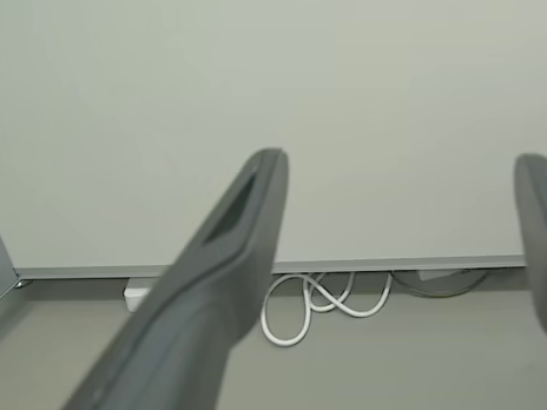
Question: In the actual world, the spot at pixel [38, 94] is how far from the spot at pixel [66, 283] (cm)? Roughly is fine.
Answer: ~39 cm.

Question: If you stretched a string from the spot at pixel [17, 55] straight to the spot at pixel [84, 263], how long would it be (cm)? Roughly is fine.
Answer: ~34 cm.

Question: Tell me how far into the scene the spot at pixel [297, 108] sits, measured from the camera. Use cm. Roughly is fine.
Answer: ~77 cm.

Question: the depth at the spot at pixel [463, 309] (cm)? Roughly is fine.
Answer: ~84 cm.

